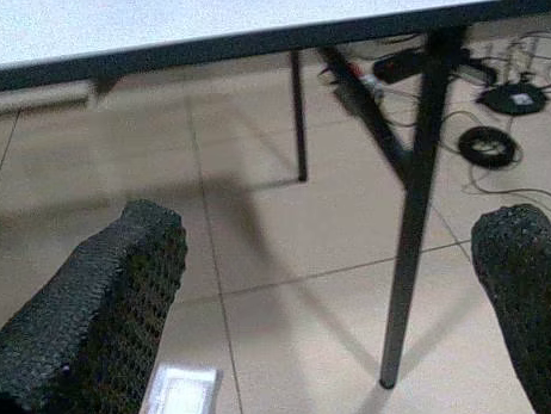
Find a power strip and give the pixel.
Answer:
(401, 65)

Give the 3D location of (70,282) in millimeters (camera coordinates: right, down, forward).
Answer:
(-28, 10, 69)

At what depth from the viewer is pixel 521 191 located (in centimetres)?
125.6

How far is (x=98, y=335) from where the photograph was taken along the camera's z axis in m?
0.07

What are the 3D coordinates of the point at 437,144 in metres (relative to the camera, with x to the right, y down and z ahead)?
(0.177, -0.068, 0.518)

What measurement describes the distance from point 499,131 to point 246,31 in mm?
1294

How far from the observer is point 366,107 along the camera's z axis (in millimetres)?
650

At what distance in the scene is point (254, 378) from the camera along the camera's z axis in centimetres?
92.2

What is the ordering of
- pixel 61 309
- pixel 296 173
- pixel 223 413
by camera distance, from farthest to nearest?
pixel 296 173, pixel 223 413, pixel 61 309

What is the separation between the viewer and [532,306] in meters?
0.08

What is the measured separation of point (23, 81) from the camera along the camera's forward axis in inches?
12.73

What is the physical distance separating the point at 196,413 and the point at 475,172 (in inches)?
37.46

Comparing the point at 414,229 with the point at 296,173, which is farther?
the point at 296,173

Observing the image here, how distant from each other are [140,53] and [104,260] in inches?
11.28

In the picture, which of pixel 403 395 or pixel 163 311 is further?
pixel 403 395

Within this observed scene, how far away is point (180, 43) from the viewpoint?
1.087 feet

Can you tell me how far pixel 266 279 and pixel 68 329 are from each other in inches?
41.06

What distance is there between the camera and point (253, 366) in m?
0.94
